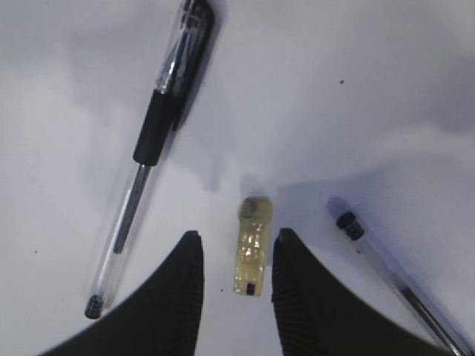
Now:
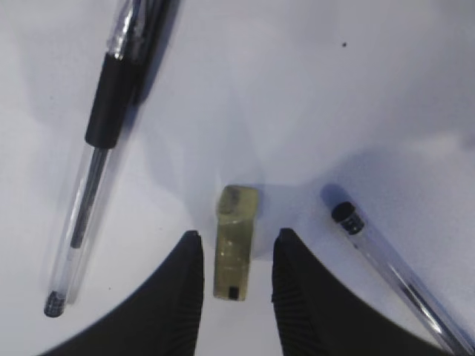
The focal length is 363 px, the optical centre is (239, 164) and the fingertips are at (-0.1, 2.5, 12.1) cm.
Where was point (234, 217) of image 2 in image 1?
[253, 220]
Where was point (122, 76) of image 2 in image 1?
[165, 107]
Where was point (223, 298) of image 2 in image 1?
[241, 293]
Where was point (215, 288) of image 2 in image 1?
[235, 284]
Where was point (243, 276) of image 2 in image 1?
[258, 273]
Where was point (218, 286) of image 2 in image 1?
[237, 282]
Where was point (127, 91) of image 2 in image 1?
[169, 119]
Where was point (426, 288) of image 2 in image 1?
[423, 292]
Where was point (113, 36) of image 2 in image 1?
[161, 76]
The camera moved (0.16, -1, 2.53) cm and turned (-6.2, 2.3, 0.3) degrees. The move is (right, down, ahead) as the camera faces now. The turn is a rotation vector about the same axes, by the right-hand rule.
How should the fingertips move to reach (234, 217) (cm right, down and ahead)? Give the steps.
Match in image 1: (253, 220)
Lens distortion: small
Corrected for the turn = (253, 220) rotated by (6.2, -2.3, -0.3) degrees = (239, 180)
Shift in y = 180 - 217 = -37 px
Pixels from centre = 180 - 164 = 16 px
Depth = (focal length * move down - pixels from centre * move ahead) / shift = (363 * (-1) - 16 * 2.53) / (-37) = (-363 - 40.48) / (-37) = -403.48 / (-37) = 10.9 cm
Right of the camera = (x - centre x) * depth / focal length = (234 - 239) * 10.9 / 363 = -0.2 cm
Down from the camera = (y - centre y) * depth / focal length = (217 - 164) * 10.9 / 363 = 1.6 cm
From the fingertips = (right, down, depth) - fingertips = (-0.2, 1.6, 10.9) - (-0.1, 2.5, 12.1) = (-0.1, -0.9, -1.2) cm
If I closed now, would that point be between the fingertips? maybe
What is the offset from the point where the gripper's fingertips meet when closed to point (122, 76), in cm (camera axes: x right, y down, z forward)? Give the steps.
Match in image 1: (165, 107)
Lens distortion: small
Corrected for the turn = (165, 107) rotated by (6.2, -2.3, -0.3) degrees = (147, 66)
Shift in x = 147 - 122 = 25 px
Pixels from centre = 147 - 239 = -92 px
Depth = (focal length * move right - pixels from centre * move ahead) / shift = (363 * 0.16 - (-92) * 2.53) / 25 = (58.08 - (-232.76)) / 25 = 290.84 / 25 = 11.6 cm
Right of the camera = (x - centre x) * depth / focal length = (122 - 239) * 11.6 / 363 = -3.7 cm
Down from the camera = (y - centre y) * depth / focal length = (76 - 164) * 11.6 / 363 = -2.8 cm
From the fingertips = (right, down, depth) - fingertips = (-3.7, -2.8, 11.6) - (-0.1, 2.5, 12.1) = (-3.6, -5.3, -0.5) cm
If I closed now, would that point be between the fingertips? no
